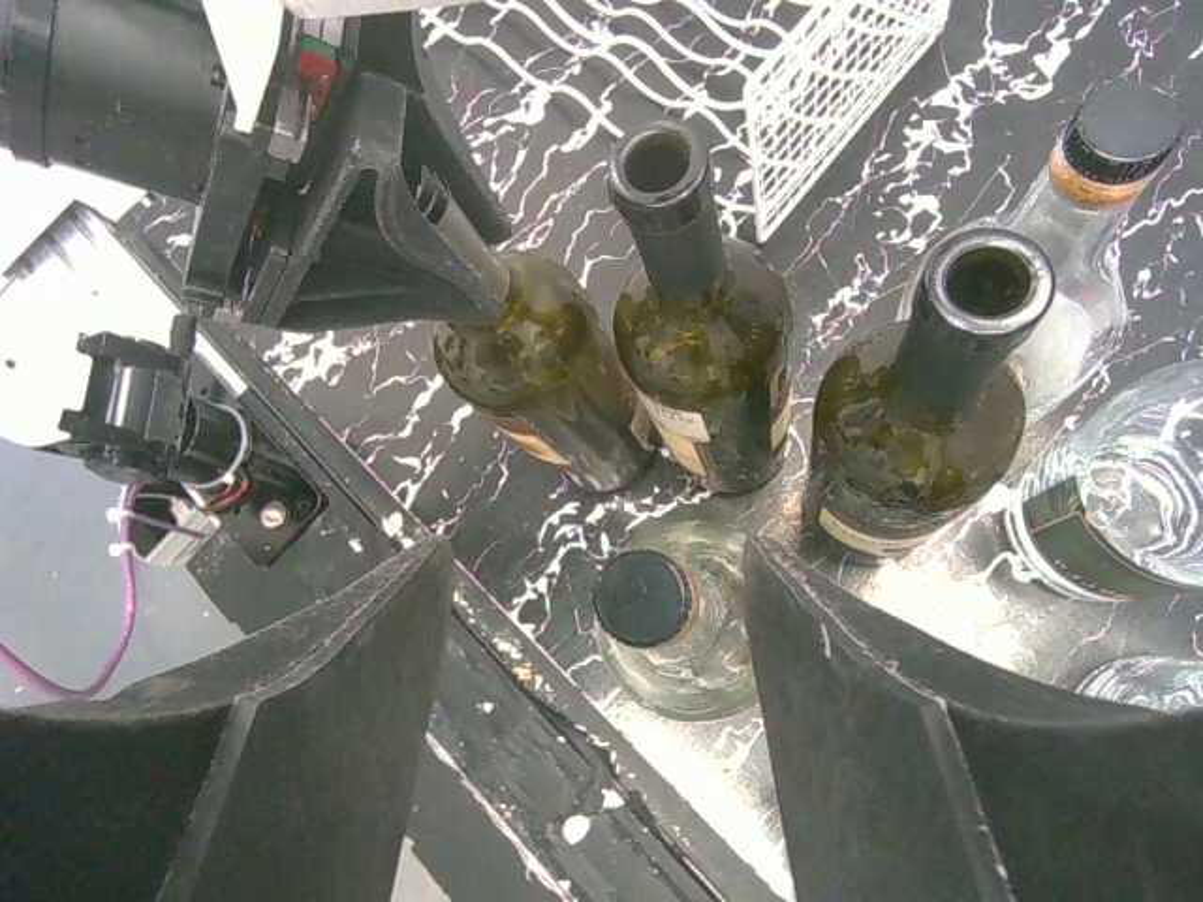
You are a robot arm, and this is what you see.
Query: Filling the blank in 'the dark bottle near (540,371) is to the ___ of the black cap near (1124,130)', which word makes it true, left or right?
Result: Left.
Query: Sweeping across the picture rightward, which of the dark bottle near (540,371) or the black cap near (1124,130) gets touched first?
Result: The dark bottle.
